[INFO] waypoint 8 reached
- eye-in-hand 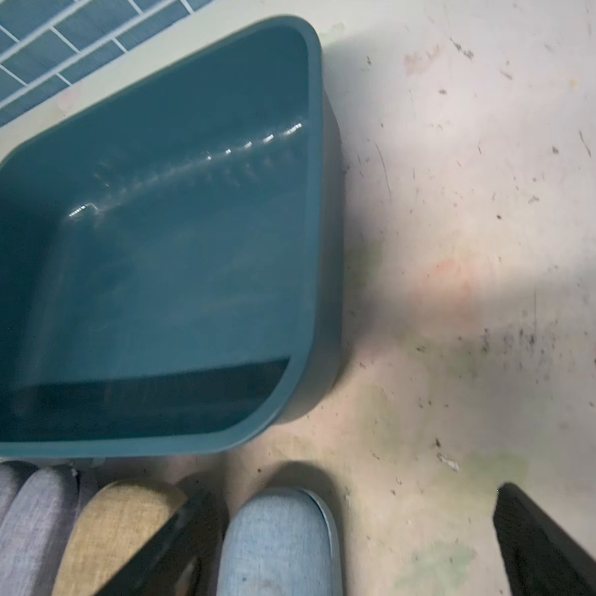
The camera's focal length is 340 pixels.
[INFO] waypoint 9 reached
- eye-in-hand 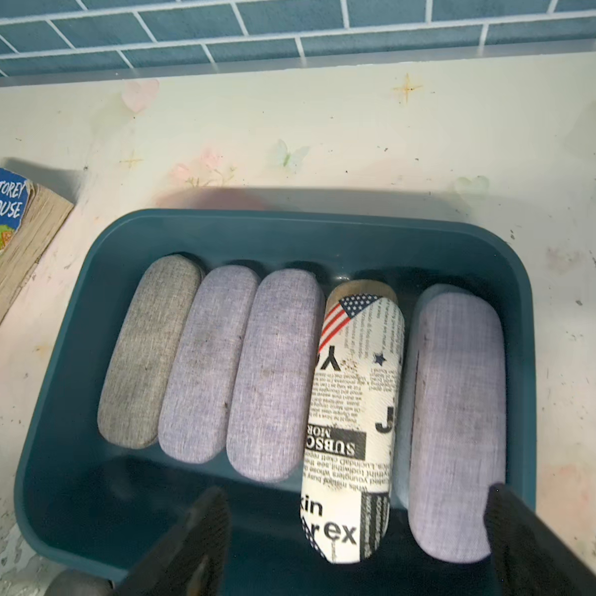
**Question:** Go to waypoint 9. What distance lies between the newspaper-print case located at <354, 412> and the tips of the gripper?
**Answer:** approx. 125 millimetres

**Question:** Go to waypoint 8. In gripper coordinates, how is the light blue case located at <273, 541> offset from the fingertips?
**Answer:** left 36 millimetres; down 83 millimetres; forward 36 millimetres

